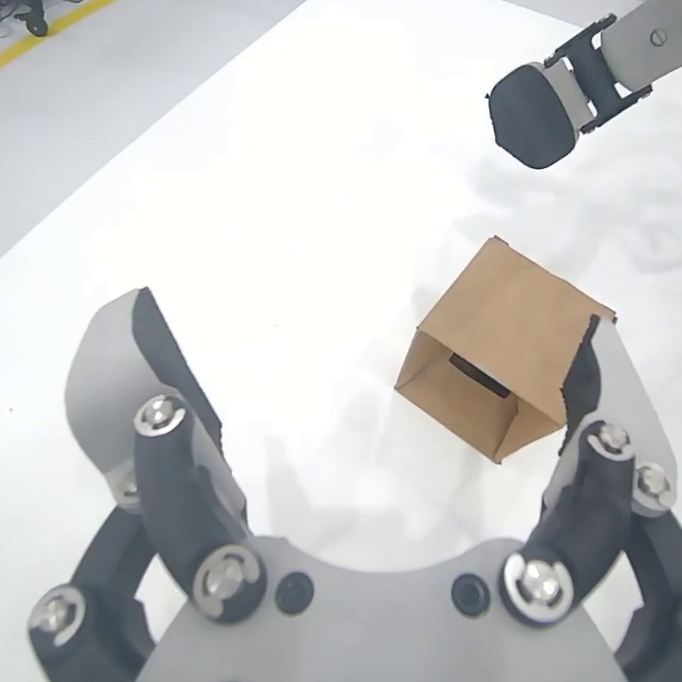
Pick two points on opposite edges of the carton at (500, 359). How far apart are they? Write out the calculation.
Real size ≈ 11.4 cm
Edges: (453, 433), (555, 275)
Apparent size = √((555 - 453)² + (433 - 275)²) = 188 px
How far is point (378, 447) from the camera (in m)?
0.24
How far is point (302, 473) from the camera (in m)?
0.23
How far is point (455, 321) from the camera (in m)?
0.20
